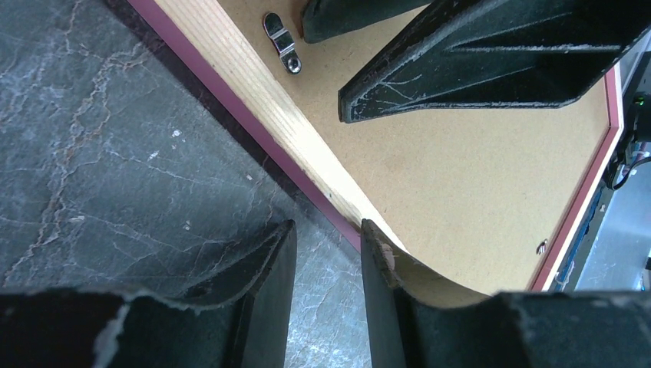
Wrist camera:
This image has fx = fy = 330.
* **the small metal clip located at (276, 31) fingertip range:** 82 millimetres
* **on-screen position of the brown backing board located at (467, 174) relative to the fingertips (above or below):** above
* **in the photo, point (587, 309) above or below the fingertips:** below
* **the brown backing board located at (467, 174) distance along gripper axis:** 63 millimetres
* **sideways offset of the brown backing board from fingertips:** 92 millimetres to the right
